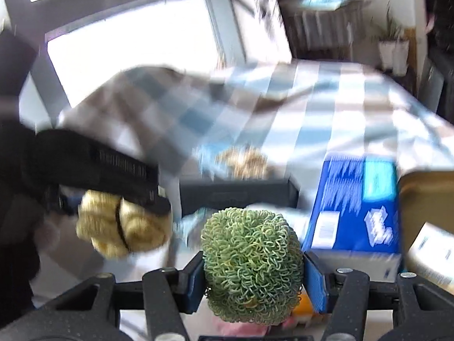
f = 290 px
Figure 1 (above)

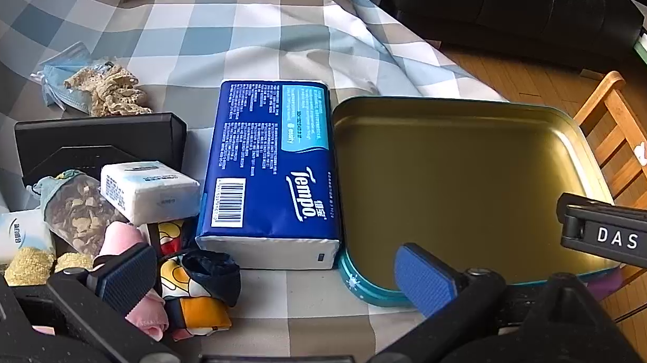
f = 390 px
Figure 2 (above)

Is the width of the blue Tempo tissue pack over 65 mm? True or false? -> true
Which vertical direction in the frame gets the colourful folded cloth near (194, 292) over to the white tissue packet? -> up
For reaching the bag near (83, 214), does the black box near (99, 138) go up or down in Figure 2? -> down
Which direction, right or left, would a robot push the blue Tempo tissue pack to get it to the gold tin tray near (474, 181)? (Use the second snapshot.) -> right
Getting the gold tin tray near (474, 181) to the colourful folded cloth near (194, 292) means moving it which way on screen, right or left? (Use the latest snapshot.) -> left
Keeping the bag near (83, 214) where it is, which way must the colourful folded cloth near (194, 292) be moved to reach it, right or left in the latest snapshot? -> left
